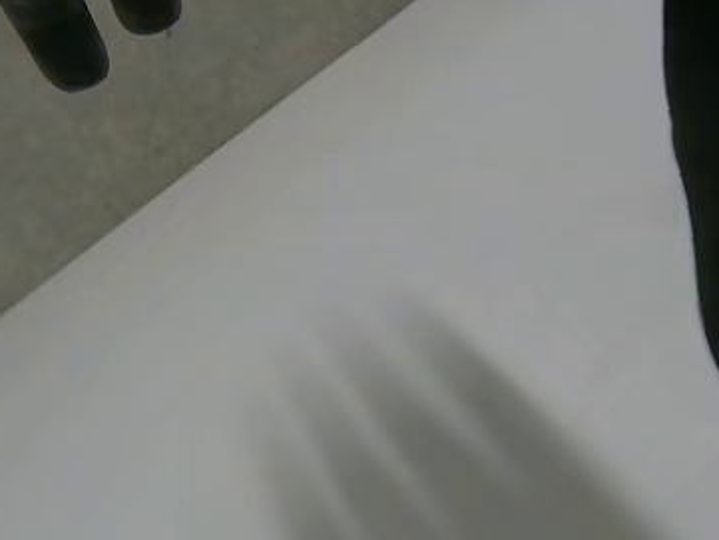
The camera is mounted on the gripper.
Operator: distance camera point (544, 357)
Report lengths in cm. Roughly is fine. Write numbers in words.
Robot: Twenty-eight centimetres.
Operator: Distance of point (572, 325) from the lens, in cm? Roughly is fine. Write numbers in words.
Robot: Twenty-eight centimetres.
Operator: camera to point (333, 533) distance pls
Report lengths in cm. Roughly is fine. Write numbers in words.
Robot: Twenty-seven centimetres.
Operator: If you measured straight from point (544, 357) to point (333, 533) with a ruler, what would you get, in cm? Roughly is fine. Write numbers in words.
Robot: Ten centimetres.
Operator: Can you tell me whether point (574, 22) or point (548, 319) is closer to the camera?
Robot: Point (548, 319).
